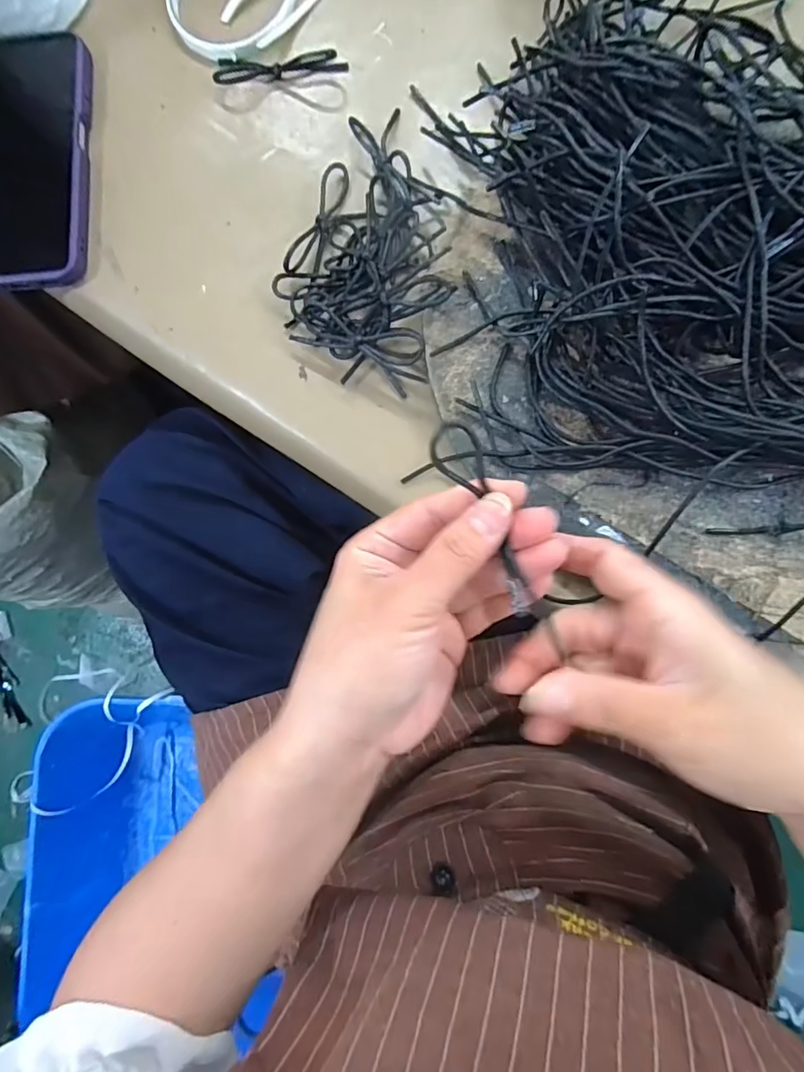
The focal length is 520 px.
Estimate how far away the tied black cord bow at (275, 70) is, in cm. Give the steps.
Edge pixels: (212, 76), (346, 62)
Physical size ≈ 8.4 cm
Size in the image = √((346 - 212)² + (76 - 62)²) = 135 px
Distance = focal length × physical size / size in the image = 520 × 8.4 / 135 = 32.4 cm
